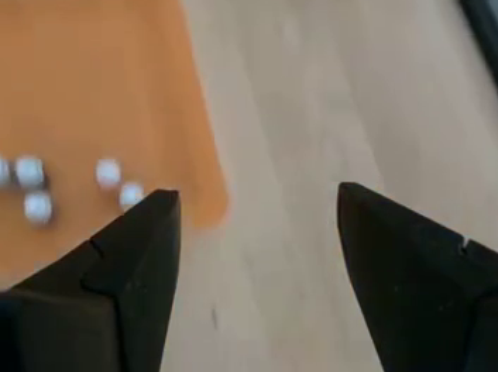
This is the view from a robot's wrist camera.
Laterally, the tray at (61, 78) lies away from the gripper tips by 0.147m to the left.
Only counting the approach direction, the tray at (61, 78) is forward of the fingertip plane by 0.288m.
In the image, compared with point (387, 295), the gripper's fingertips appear higher.
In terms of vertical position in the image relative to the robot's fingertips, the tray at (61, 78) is further up.
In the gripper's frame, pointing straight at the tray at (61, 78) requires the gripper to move down.
